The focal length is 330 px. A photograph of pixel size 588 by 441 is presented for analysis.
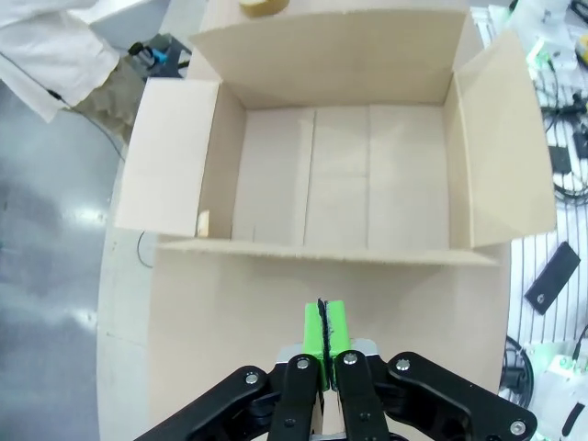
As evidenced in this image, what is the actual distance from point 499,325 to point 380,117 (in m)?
0.379

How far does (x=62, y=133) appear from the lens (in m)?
1.956

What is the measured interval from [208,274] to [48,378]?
6.978ft

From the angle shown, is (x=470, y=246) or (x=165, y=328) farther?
(x=165, y=328)

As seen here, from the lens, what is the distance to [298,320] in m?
0.489

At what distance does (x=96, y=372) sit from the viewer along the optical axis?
61.19 inches

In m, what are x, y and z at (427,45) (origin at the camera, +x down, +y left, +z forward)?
(-0.226, -0.170, 0.353)

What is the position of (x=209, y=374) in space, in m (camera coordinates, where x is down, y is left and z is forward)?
(0.249, 0.138, 0.505)

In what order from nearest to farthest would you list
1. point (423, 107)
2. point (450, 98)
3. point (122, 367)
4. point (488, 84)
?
point (488, 84), point (450, 98), point (423, 107), point (122, 367)

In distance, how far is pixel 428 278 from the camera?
454 millimetres

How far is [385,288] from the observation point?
0.468 m

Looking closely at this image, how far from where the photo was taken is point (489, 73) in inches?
12.98

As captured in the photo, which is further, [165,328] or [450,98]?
[165,328]

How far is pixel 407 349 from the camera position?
44.2cm

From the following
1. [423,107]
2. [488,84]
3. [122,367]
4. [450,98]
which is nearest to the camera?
[488,84]

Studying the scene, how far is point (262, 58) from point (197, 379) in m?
0.514

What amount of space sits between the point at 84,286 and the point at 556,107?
2229mm

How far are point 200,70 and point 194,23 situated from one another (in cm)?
161.2

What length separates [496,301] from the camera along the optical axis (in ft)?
1.385

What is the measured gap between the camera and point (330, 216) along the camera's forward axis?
506 mm

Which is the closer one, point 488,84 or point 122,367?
point 488,84

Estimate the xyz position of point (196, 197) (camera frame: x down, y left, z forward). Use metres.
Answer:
(-0.038, 0.133, 0.444)

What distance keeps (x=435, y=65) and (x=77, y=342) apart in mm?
2148
